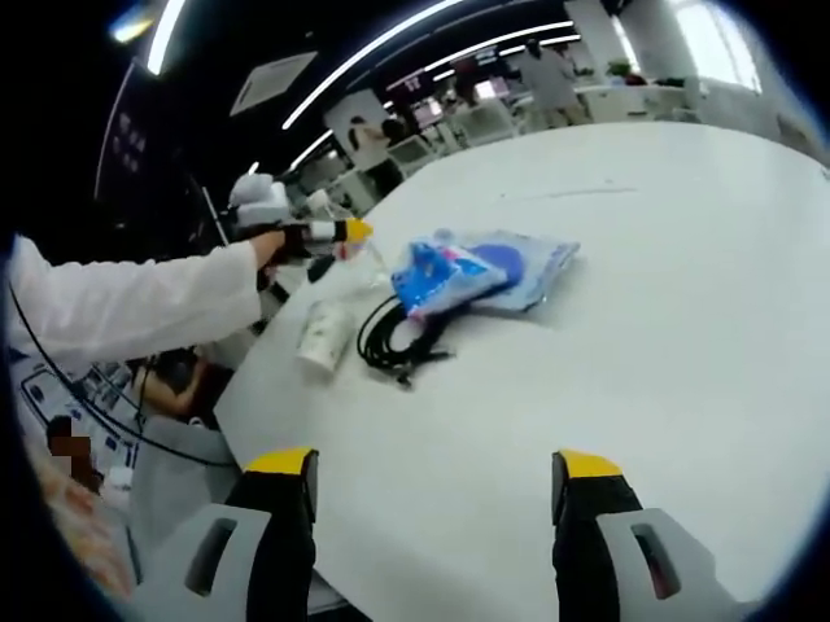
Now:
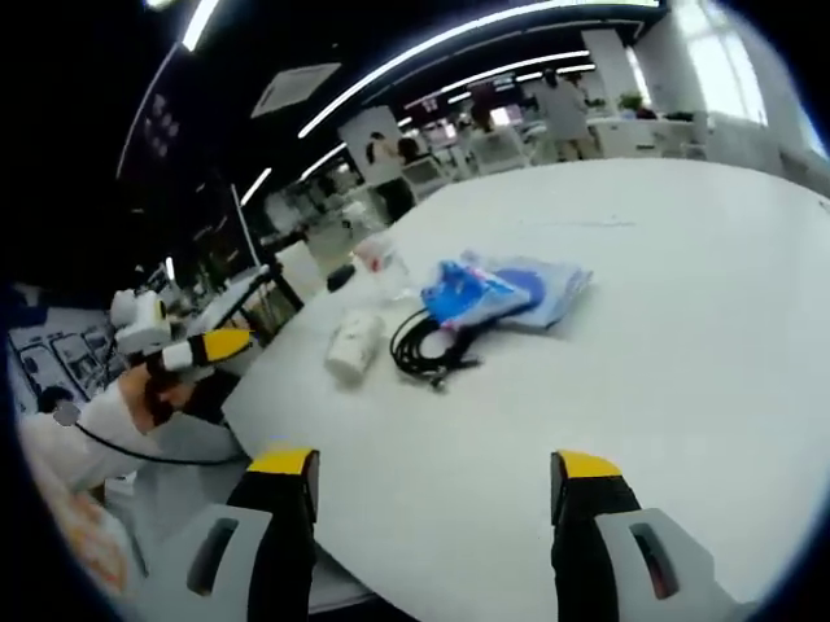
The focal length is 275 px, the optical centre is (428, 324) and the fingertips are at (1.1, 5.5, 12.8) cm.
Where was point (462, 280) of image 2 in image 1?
[431, 262]
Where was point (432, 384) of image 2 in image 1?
[398, 380]
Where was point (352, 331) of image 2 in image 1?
[319, 327]
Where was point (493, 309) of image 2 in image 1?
[462, 293]
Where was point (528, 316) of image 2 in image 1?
[504, 299]
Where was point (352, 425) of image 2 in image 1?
[325, 426]
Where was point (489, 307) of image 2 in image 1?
[458, 291]
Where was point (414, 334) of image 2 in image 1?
[383, 326]
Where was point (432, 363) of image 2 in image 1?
[400, 356]
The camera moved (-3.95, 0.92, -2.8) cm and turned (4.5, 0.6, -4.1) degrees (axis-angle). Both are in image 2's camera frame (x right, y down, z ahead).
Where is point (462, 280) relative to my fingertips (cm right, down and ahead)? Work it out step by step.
Same point in image 1: (431, 262)
Lens distortion: small
Corrected for the turn = (431, 262) rotated by (-4.5, -0.6, 4.1) degrees = (432, 285)
Shift in x = 432 − 462 = -30 px
Pixels from centre = 432 − 428 = 4 px
Depth = (focal length × move right − pixels from centre × move ahead) / shift = (275 × (-3.95) − 4 × (-2.8)) / (-30) = (-1086.25 − (-11.2)) / (-30) = -1075.05 / (-30) = 35.8 cm
Right of the camera = (x − centre x) × depth / focal length = (462 − 428) × 35.8 / 275 = 4.4 cm
Down from the camera = (y − centre y) × depth / focal length = (280 − 324) × 35.8 / 275 = -5.7 cm
From the fingertips = (right, down, depth) − fingertips = (4.4, -5.7, 35.8) − (1.1, 5.5, 12.8) = (3.3, -11.2, 23.0) cm
Is that point where the fingertips would close? no
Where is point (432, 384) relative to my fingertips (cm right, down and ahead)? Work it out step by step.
Same point in image 1: (398, 380)
Lens distortion: small
Corrected for the turn = (398, 380) rotated by (-4.5, -0.6, 4.1) degrees = (390, 401)
Shift in x = 390 − 432 = -42 px
Pixels from centre = 390 − 428 = -38 px
Depth = (focal length × move right − pixels from centre × move ahead) / shift = (275 × (-3.95) − (-38) × (-2.8)) / (-42) = (-1086.25 − 106.4) / (-42) = -1192.65 / (-42) = 28.4 cm
Right of the camera ≈ 0.4 cm
Down from the camera ≈ 6.4 cm
From the fingertips = (right, down, depth) − fingertips = (0.4, 6.4, 28.4) − (1.1, 5.5, 12.8) = (-0.7, 0.9, 15.6) cm
Is that point where the fingertips would close? no
